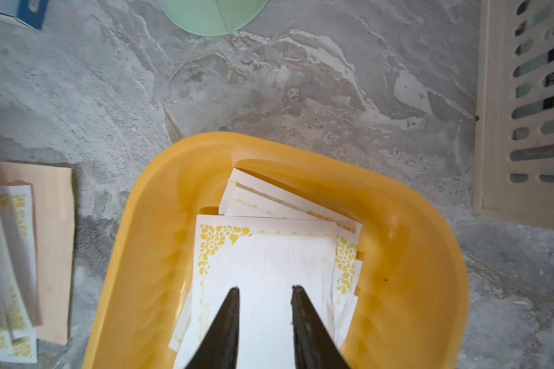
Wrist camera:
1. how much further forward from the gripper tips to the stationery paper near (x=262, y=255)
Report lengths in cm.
Approx. 5.0cm
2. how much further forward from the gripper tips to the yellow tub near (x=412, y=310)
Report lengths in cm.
Approx. 1.2cm
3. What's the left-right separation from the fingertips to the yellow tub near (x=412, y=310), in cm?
Right by 8.1cm
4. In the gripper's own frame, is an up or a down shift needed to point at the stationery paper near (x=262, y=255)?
Down
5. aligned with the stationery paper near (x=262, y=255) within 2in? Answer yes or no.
Yes
